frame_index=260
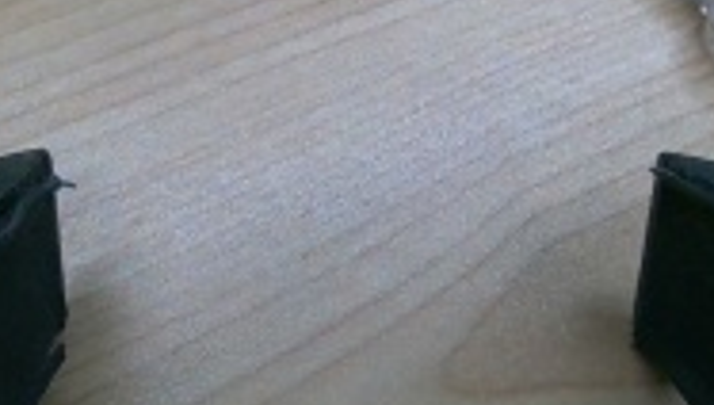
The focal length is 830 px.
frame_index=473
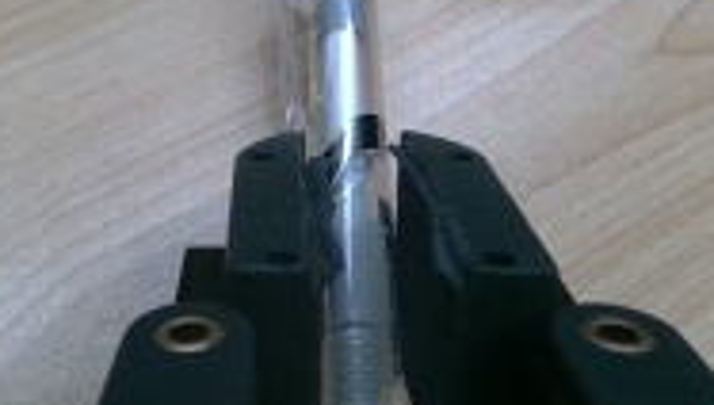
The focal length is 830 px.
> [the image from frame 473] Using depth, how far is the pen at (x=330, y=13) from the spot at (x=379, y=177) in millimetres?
28
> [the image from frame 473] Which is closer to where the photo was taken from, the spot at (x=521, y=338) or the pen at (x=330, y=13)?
spot at (x=521, y=338)
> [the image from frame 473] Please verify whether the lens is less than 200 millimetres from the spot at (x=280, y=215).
Yep.
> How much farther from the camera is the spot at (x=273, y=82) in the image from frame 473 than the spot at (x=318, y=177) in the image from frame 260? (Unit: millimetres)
23
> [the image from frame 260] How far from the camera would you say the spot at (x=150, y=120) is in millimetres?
116
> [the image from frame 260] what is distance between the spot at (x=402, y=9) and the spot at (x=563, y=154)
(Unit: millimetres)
33
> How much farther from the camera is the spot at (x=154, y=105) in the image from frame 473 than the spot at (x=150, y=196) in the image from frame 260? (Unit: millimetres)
23
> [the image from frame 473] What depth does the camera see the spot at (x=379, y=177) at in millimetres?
103
